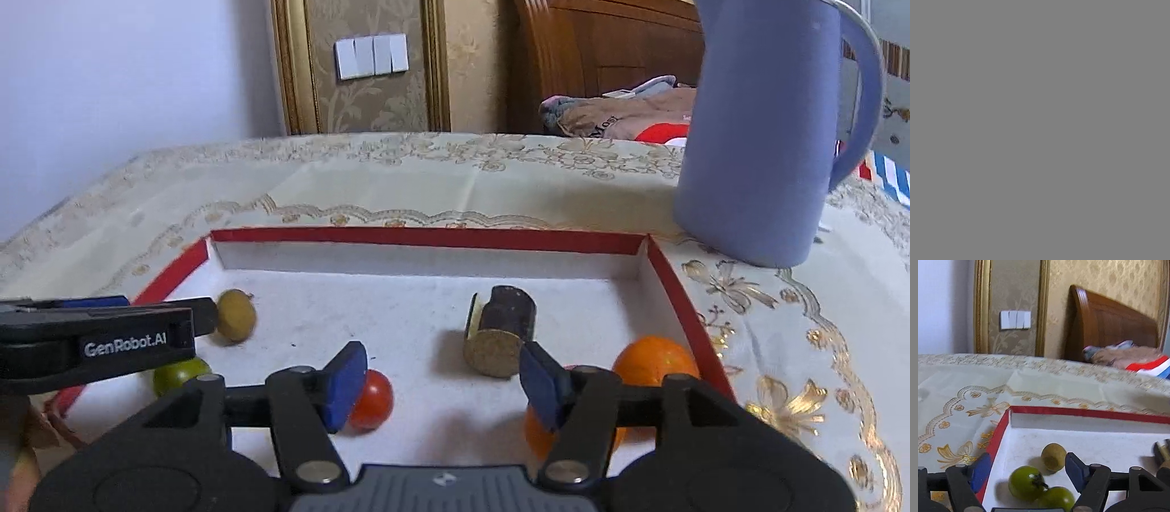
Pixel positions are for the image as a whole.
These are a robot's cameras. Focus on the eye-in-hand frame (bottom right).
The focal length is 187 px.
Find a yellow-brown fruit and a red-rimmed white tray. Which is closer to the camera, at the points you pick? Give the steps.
Yellow-brown fruit: at (1053, 457), depth: about 19.4 cm
Red-rimmed white tray: at (1003, 430), depth: about 22.6 cm
Compare the depths: 19.4 < 22.6
Closer to the camera: yellow-brown fruit
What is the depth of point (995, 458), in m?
0.188
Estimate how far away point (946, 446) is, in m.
0.224
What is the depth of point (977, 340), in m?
0.779
